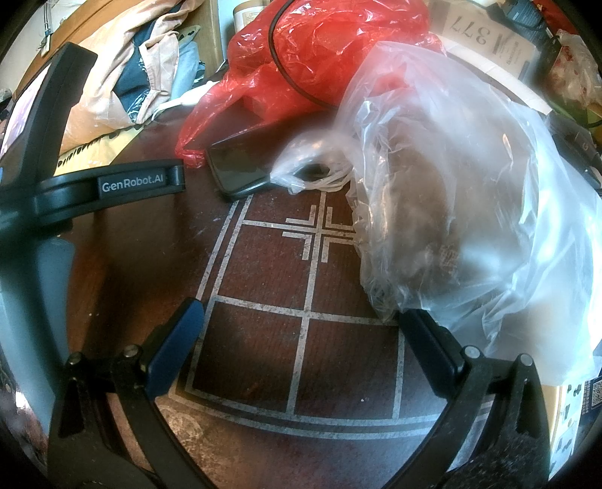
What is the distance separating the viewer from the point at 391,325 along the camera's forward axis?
114 mm

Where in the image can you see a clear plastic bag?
[470,211]

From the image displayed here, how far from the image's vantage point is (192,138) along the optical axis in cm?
17.9

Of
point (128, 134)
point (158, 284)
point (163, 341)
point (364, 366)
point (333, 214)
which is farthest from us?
point (128, 134)

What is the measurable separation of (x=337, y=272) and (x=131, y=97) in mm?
354

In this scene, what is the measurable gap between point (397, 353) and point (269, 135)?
0.203m

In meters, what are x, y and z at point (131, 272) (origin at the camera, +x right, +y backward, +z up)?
(-0.115, -0.129, -0.022)

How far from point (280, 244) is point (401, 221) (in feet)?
0.249

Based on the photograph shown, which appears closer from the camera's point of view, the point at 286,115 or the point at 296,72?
the point at 296,72

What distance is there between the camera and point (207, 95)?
7.50 inches

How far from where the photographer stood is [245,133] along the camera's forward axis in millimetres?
207

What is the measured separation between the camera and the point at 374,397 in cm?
9.1

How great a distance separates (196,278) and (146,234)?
0.061 m

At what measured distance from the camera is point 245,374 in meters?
0.099

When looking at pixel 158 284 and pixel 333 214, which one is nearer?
pixel 158 284

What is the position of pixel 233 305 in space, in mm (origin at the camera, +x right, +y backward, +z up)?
(-35, -121, -36)

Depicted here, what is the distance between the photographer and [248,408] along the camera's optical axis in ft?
0.290

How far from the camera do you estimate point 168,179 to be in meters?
0.120

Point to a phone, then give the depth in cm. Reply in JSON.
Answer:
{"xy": [241, 169], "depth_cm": 17.3}
